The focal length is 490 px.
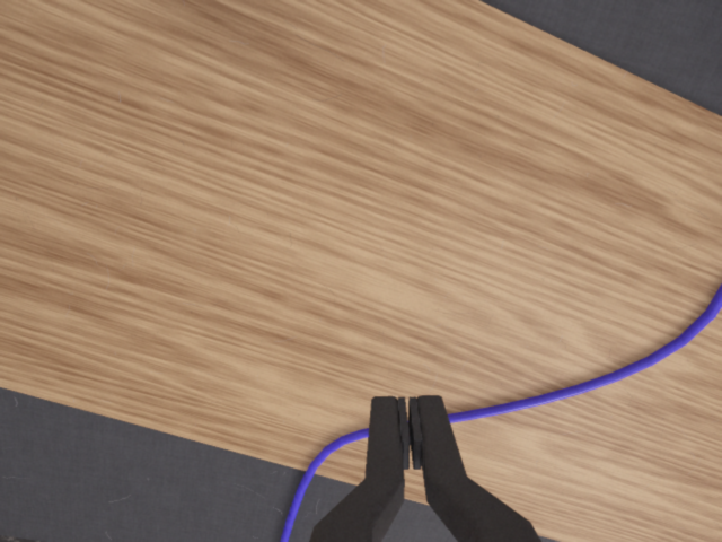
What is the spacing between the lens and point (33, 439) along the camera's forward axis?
0.264m

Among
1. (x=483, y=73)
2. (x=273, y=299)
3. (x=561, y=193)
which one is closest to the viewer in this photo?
(x=483, y=73)

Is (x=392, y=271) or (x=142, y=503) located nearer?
(x=392, y=271)

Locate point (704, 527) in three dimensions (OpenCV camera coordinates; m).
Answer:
(0.206, 0.154, 0.292)

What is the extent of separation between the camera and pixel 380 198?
0.638ft

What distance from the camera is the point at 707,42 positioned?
0.550 ft

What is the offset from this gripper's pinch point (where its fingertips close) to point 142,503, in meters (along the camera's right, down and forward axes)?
(-0.142, 0.099, 0.154)

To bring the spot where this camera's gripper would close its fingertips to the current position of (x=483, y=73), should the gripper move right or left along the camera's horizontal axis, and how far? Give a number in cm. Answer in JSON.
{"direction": "right", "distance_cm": 3.1}

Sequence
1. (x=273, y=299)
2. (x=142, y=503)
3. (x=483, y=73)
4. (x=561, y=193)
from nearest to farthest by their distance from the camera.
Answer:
(x=483, y=73) → (x=561, y=193) → (x=273, y=299) → (x=142, y=503)

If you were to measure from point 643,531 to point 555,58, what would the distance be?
0.924 feet

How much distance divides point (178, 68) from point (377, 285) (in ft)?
0.372

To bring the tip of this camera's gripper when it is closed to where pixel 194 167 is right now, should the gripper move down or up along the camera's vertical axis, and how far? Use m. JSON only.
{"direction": "up", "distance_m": 0.079}

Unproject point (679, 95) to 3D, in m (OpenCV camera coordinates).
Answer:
(0.115, -0.063, 0.176)

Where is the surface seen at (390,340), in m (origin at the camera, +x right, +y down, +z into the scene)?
(0.014, 0.032, 0.228)

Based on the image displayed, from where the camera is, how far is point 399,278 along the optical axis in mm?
212

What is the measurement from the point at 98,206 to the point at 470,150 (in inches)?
5.89

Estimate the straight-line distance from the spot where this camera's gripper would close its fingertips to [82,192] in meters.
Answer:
0.154

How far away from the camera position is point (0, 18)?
16.5 centimetres

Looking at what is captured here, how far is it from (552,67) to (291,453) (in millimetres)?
221

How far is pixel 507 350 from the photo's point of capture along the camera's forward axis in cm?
23.0

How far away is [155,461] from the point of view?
27.1 cm

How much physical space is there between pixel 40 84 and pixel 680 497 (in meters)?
0.372

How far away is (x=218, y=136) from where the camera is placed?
18.3 centimetres

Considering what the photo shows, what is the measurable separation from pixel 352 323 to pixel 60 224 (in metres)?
0.130

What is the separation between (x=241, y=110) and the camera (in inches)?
7.03

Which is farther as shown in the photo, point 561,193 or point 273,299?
point 273,299
